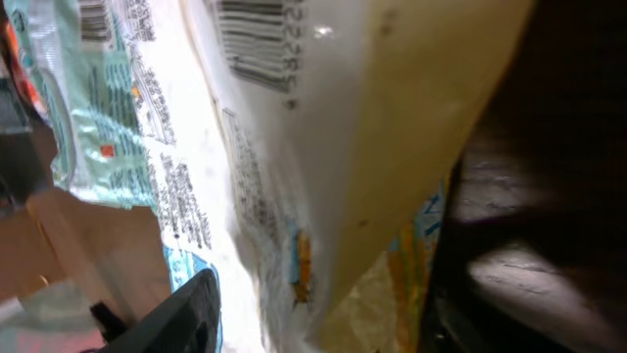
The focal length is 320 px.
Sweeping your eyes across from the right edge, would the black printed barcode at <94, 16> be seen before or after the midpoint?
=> after
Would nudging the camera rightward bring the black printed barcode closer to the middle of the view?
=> no
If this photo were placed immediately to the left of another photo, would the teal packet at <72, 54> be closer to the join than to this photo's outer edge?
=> no
